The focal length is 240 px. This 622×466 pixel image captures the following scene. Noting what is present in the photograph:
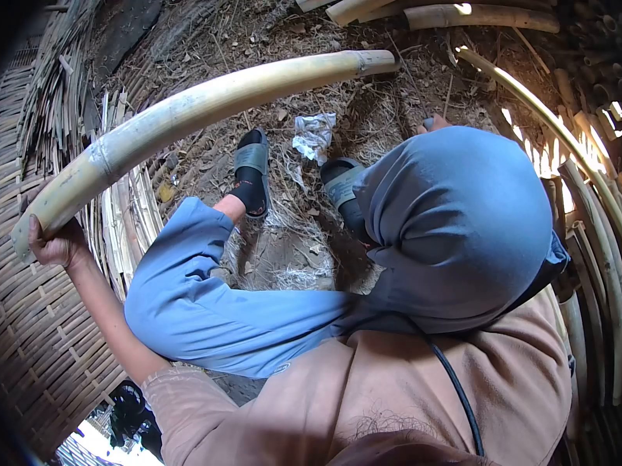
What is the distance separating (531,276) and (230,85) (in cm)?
39.3

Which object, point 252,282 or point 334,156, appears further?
point 252,282

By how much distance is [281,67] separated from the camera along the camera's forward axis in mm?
324

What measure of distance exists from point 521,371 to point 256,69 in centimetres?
48.6

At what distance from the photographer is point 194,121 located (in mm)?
260

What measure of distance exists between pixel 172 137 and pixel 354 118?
0.50 metres

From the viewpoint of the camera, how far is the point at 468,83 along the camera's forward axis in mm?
488

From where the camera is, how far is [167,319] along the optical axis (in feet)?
0.96

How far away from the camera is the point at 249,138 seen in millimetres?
701

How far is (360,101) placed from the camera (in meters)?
0.58

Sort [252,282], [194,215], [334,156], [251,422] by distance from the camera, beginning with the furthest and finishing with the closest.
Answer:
[252,282], [334,156], [194,215], [251,422]

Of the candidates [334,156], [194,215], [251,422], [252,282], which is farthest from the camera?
[252,282]

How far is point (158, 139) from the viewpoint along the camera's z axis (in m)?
0.23

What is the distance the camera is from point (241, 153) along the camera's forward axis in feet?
2.26

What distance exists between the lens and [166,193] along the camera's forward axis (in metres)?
0.89

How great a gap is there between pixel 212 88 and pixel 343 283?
2.090 ft

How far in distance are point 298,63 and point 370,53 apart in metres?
0.23

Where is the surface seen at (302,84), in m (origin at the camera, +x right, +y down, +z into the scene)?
(-0.020, -0.258, 0.358)

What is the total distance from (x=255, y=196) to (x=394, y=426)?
0.65 meters

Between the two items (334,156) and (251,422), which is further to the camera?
(334,156)

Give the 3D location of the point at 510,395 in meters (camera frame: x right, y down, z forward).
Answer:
(0.149, 0.125, 0.100)

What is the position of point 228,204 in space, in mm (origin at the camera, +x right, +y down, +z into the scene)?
(-211, -73, 579)
